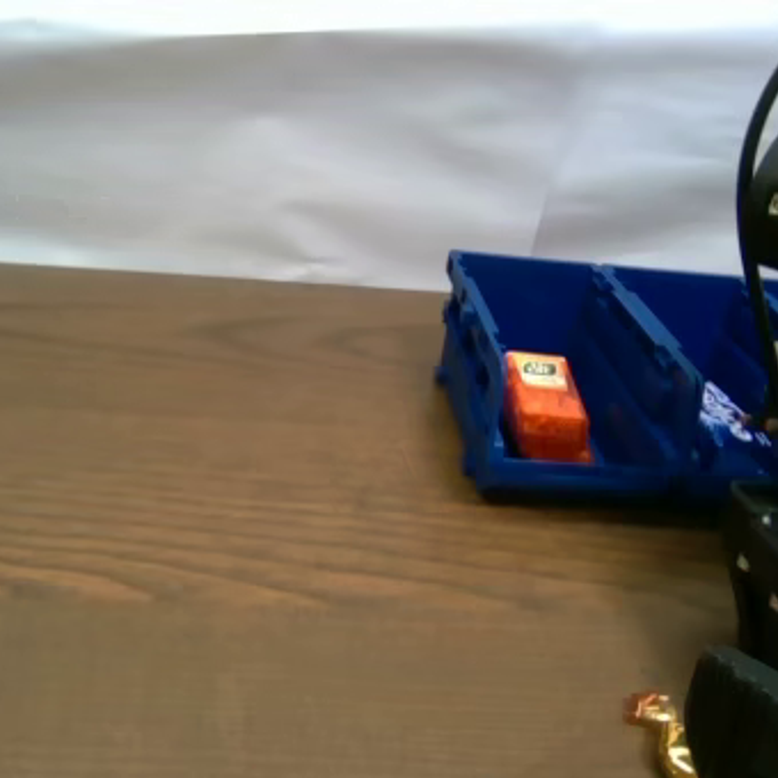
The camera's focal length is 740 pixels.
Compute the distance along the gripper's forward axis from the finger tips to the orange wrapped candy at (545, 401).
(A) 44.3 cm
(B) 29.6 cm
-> (B)
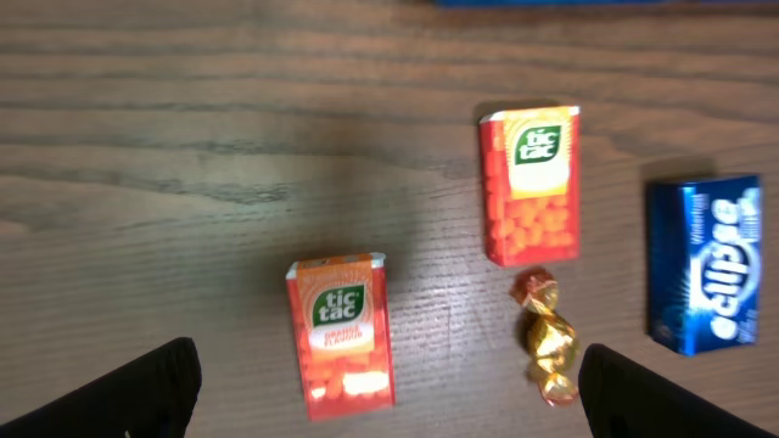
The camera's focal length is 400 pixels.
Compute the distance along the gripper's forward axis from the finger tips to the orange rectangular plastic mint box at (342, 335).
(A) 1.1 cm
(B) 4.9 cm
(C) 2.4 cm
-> (B)
